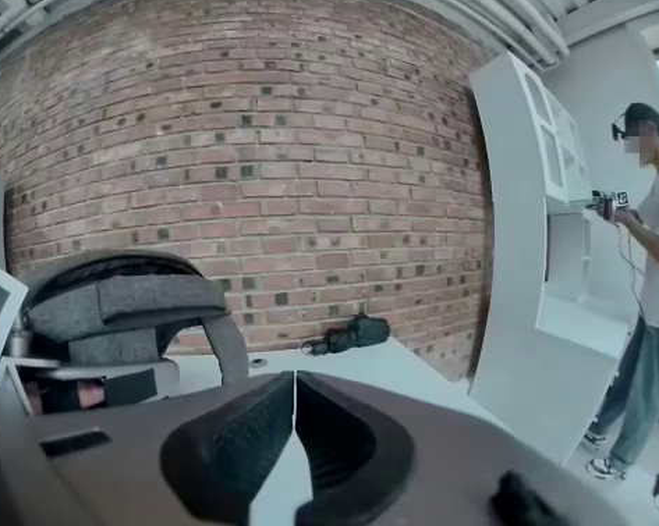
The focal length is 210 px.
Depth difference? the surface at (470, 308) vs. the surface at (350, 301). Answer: ~21 cm
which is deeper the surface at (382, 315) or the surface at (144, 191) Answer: The surface at (382, 315)
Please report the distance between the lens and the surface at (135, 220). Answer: ~49 cm
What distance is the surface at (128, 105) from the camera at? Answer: ~42 cm
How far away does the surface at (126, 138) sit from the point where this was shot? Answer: ~44 cm
